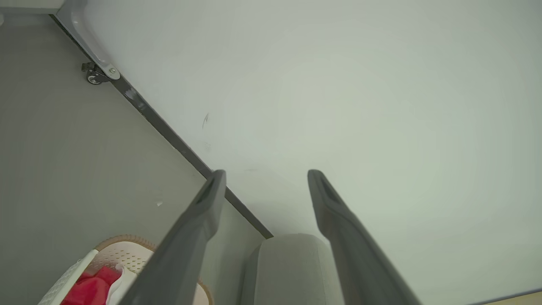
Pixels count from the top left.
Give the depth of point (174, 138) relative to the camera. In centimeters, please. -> Roughly 76 cm
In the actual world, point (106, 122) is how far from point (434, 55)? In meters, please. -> Roughly 0.97 m
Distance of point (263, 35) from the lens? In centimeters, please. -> Roughly 58 cm
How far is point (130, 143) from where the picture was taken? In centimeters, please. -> Roughly 62 cm
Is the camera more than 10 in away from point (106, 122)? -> Yes
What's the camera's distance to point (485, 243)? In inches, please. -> Roughly 39 in
